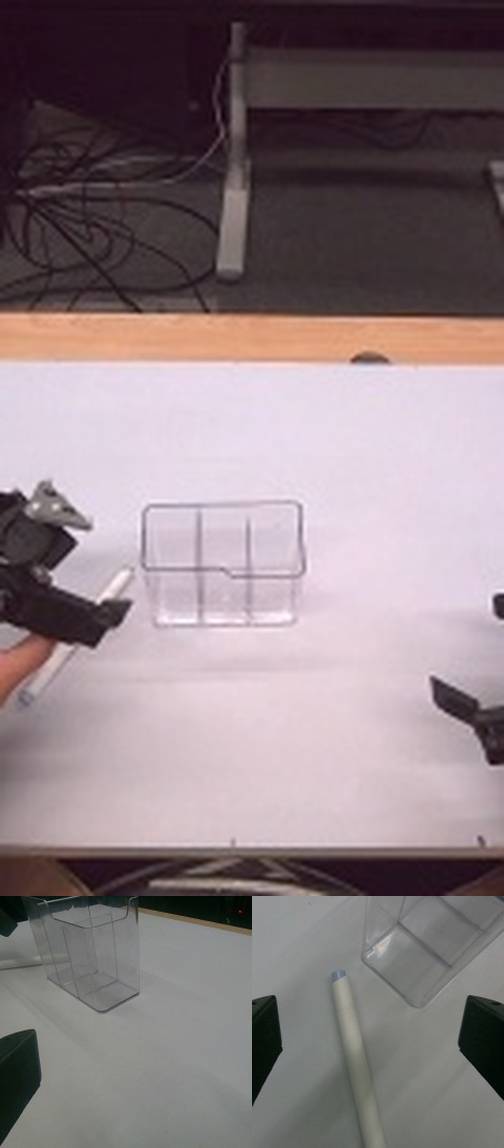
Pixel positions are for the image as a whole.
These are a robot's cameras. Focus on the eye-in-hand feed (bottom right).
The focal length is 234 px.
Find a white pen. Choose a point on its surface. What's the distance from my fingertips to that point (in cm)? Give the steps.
Where the fingertips would meet: pixel (375, 1032), depth ≈ 11.2 cm
White pen: pixel (355, 1055), depth ≈ 14.5 cm
Ahead = object depth - fingertip depth = 14.5 - 11.2 = 3.3 cm
Right of the fingertips ≈ -0.9 cm
Down from the fingertips ≈ 1.7 cm
Total distance = √(ahead² + right² + down²) = √(3.3² + (-0.9)² + 1.7²) = 3.8 cm
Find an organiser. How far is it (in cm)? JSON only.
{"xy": [443, 938], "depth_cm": 18.1}
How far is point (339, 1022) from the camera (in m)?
0.153
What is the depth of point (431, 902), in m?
0.190
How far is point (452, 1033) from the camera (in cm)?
16.1
